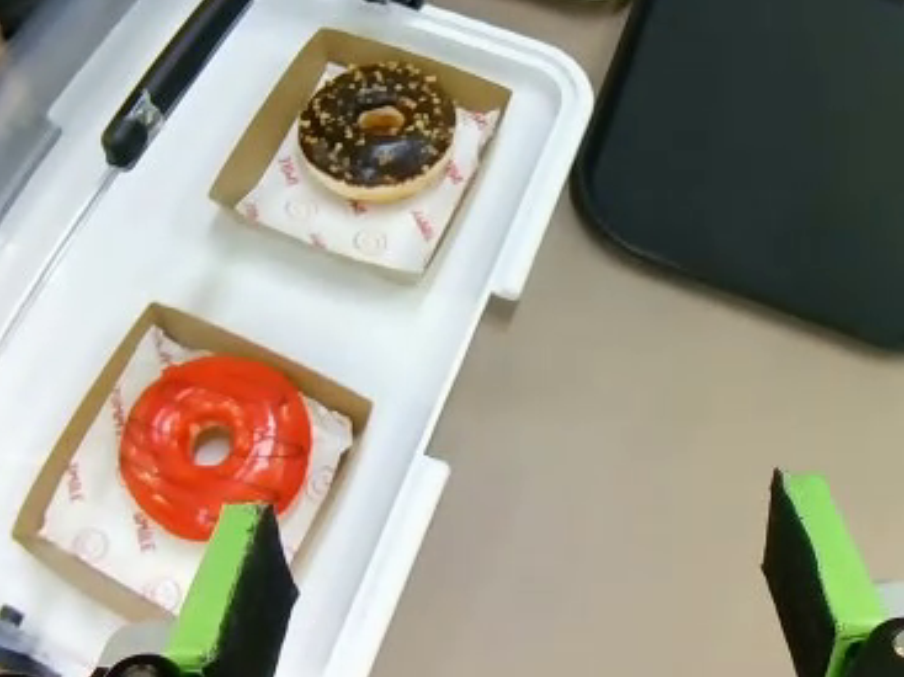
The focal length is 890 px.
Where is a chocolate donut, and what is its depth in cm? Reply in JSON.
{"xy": [380, 124], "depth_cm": 51.5}
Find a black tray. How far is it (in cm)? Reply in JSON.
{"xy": [774, 153], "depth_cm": 57.3}
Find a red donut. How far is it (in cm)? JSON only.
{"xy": [242, 400], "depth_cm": 41.4}
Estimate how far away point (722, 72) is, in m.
0.605
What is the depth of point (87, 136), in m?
0.302
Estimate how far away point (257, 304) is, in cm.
47.9
